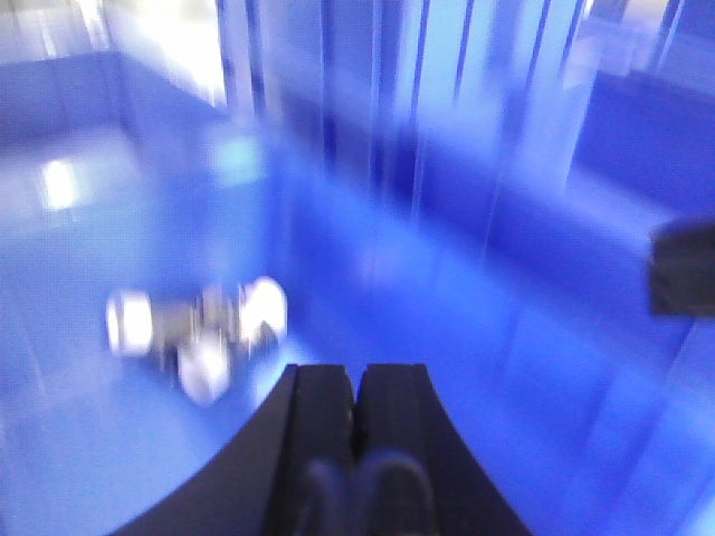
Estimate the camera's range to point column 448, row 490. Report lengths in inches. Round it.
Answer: 3
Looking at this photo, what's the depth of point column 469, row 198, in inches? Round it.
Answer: 20
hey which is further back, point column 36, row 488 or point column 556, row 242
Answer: point column 556, row 242
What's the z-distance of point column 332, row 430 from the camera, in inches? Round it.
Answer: 3
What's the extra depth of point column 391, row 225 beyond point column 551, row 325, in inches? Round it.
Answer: 3
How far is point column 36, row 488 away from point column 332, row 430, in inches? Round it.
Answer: 14
